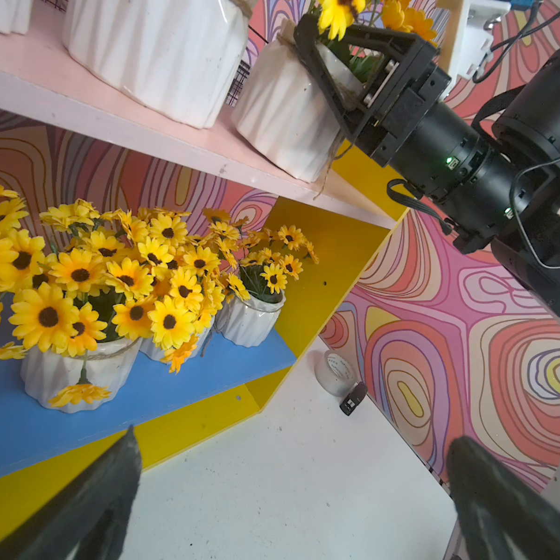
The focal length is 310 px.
(1) From the fingertips, how far forward (along the gripper axis) is the white ribbed sunflower pot at 164,49? Roughly is fine.
Solution: 5 inches
(2) what is distance of the blue board at 5,434 to the camera
[a] 7 inches
[b] 10 inches
[c] 4 inches
[d] 15 inches
Solution: [b] 10 inches
(3) how far is the blue board at 5,434 off the gripper centerline, left or right?
[a] left 9 inches
[b] right 9 inches
Solution: [a] left 9 inches
(4) For pointing straight at the white ribbed sunflower pot at 164,49, is the needed shift up or down in the camera frame?
[a] down
[b] up
Solution: [b] up
